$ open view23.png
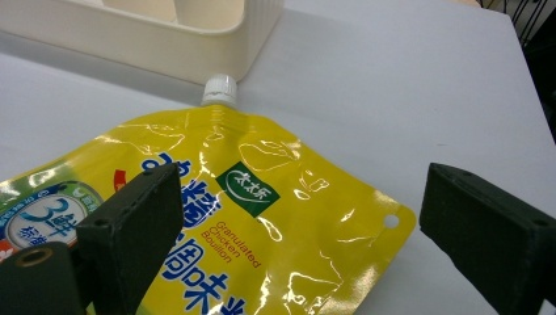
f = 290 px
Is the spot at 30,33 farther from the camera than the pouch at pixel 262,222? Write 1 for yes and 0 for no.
1
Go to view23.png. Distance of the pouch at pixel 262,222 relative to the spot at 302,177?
3.3 cm
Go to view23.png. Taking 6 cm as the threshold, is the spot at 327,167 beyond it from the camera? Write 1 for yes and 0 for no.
1
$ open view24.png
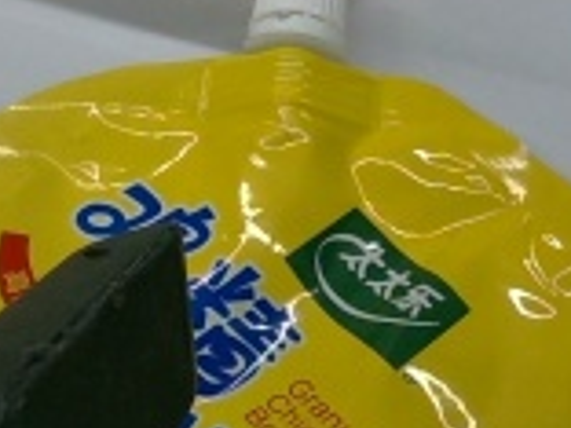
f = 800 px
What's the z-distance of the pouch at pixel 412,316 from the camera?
14.2 cm
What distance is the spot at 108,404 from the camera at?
7.9 cm
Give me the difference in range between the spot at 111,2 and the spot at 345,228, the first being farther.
5.3 cm
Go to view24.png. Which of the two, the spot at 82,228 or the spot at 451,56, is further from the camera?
The spot at 451,56
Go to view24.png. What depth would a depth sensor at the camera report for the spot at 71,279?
8.4 cm
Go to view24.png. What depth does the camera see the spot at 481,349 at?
13.7 cm
